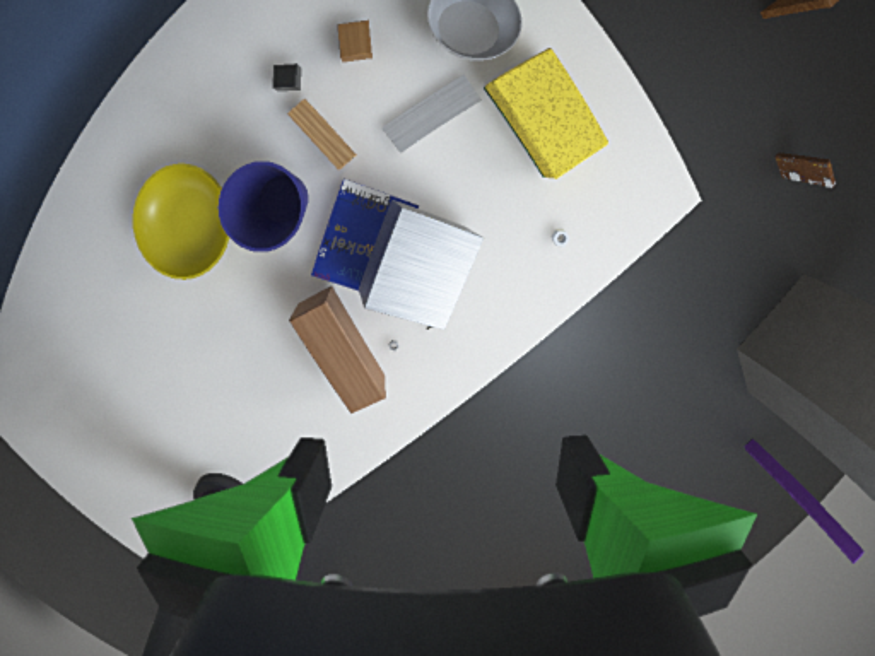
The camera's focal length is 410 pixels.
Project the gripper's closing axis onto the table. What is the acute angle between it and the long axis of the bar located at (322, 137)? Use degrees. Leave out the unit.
52

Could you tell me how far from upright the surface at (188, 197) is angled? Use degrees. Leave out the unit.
88

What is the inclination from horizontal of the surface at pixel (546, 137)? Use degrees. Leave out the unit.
0

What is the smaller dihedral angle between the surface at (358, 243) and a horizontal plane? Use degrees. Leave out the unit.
0

